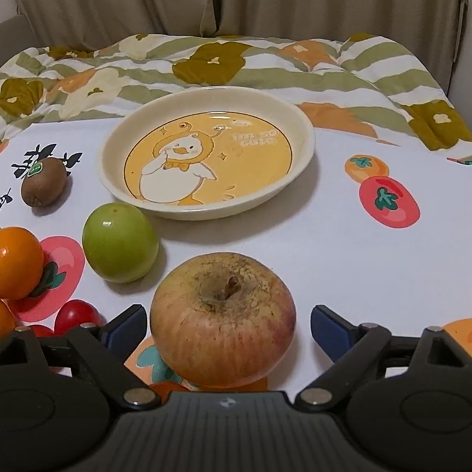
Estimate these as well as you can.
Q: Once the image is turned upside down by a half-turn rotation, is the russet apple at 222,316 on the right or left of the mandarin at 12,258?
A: left
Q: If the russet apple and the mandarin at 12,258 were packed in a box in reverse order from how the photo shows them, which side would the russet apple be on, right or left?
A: left
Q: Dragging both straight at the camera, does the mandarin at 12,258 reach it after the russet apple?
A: yes
